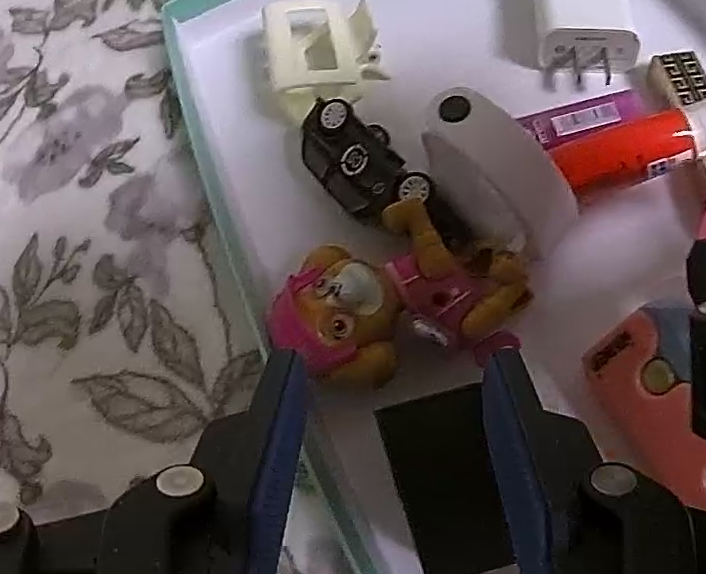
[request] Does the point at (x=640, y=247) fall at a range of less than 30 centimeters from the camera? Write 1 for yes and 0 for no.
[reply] 1
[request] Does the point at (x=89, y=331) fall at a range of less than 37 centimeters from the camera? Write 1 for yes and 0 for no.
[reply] 1
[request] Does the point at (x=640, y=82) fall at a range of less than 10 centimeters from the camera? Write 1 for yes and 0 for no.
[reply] 0
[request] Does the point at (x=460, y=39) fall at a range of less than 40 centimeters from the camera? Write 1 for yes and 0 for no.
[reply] 1
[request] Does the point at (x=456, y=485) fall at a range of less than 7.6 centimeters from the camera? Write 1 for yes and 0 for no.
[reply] 0
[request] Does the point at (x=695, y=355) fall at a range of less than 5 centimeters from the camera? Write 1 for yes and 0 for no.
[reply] 0
